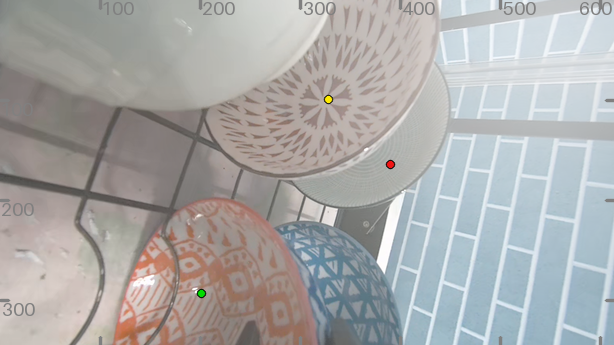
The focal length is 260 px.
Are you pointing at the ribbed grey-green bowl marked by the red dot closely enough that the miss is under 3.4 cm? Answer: No
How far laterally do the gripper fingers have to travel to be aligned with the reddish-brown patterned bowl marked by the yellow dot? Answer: Right 2.3 cm
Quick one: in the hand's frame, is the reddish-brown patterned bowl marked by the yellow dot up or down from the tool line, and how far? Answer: Up 5.6 cm
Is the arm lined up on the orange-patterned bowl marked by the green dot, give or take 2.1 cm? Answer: No
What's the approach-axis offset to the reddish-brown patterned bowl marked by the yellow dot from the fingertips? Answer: Roughly 10.2 cm
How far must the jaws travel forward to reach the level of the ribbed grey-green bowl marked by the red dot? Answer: Roughly 9.7 cm
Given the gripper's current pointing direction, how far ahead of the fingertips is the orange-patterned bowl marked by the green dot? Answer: Roughly 3.4 cm
